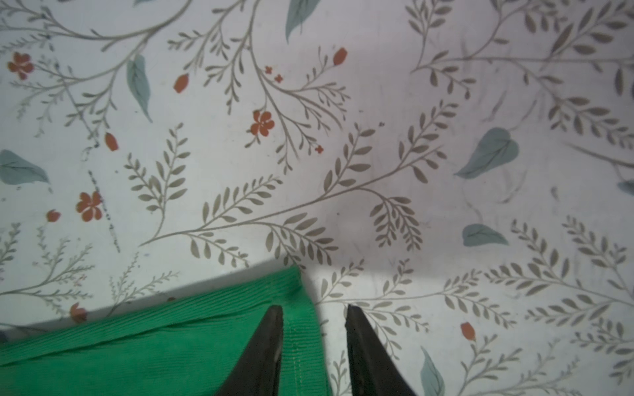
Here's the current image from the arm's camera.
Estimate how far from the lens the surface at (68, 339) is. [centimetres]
12.5 cm
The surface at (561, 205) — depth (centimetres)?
11.1 cm
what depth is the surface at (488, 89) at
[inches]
4.3 in
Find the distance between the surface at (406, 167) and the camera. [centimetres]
11.4 cm
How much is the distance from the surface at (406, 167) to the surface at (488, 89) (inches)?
2.1 in
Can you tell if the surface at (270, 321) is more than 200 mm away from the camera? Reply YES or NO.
NO
